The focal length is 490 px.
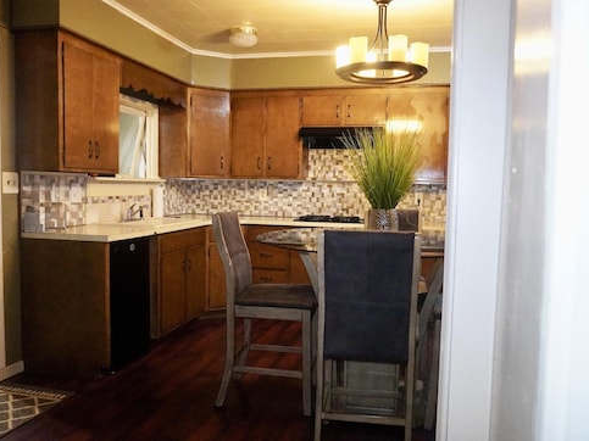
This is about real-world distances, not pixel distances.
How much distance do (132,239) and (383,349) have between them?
1828 millimetres

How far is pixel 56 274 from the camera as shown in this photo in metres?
2.97

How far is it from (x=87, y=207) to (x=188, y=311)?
117 cm

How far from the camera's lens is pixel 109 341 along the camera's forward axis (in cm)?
296

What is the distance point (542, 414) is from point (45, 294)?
311cm

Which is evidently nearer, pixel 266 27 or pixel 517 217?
pixel 517 217

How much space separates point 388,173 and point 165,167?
111 inches

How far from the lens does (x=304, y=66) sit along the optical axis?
465 cm

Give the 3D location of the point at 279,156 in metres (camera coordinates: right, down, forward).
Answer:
(-0.14, -0.62, 4.75)

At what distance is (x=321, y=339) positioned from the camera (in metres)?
2.14

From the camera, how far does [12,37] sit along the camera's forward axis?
2.93 meters

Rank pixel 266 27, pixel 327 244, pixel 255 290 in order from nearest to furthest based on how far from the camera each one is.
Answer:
pixel 327 244
pixel 255 290
pixel 266 27

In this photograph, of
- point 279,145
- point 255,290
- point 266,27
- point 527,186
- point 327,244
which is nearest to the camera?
point 527,186

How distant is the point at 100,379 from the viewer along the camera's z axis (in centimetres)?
295

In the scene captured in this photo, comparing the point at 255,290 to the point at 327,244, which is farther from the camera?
the point at 255,290

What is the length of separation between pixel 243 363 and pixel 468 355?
2.35 meters

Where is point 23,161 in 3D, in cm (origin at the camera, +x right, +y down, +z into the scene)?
(-164, -36, 296)

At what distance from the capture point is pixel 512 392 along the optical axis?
504mm

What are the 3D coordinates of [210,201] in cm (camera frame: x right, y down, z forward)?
(-89, -20, 518)

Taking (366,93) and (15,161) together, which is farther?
(366,93)

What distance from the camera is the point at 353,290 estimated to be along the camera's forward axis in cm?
207

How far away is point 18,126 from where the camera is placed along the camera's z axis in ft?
9.71

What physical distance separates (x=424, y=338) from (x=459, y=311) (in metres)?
1.79
